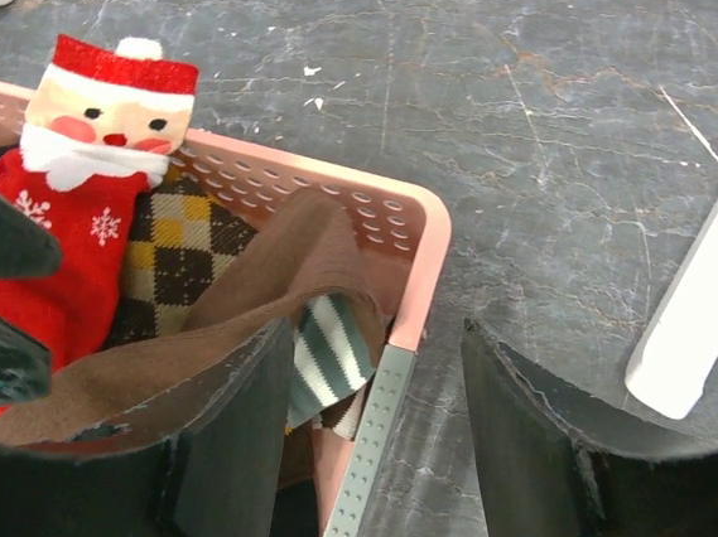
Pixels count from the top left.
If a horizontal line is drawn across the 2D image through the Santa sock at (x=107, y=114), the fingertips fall below it.
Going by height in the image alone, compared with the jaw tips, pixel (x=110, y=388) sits lower.
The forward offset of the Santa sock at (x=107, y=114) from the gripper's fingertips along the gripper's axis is 0.133 m.
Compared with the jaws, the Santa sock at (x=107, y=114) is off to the left.
